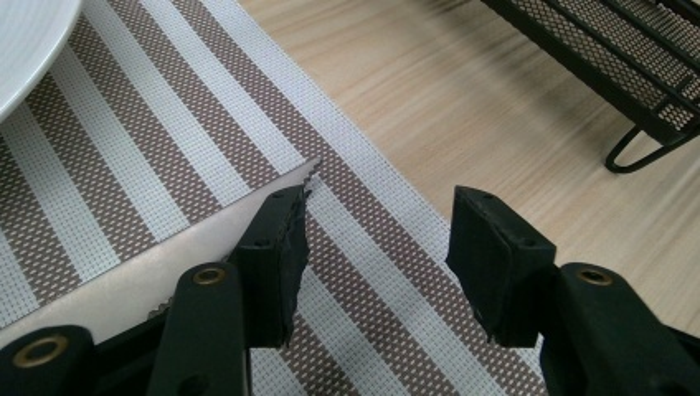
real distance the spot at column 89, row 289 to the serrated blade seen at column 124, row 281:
0.8 centimetres
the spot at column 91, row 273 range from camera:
10.7 centimetres
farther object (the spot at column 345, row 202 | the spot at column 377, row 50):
The spot at column 377, row 50
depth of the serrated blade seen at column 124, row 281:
9.1 centimetres
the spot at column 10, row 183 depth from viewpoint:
11.6 centimetres
